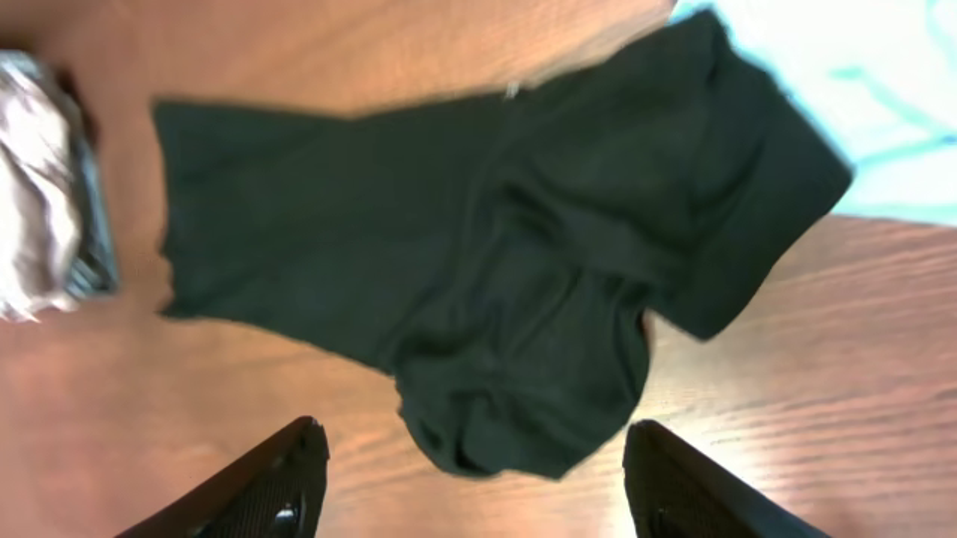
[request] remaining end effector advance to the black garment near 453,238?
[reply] About 31.2 centimeters
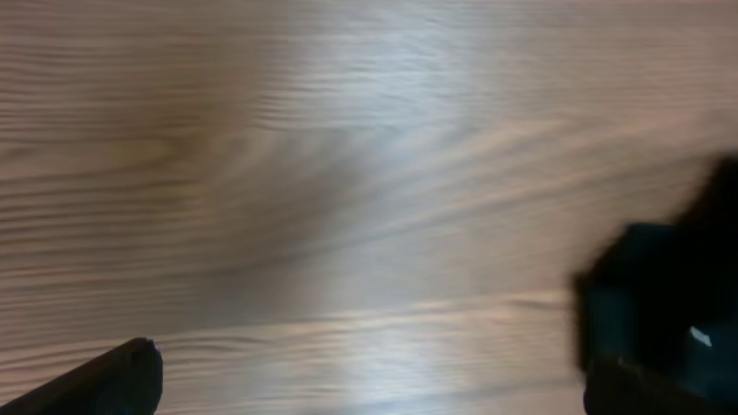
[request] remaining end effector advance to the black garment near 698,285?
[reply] About 18.0 centimeters
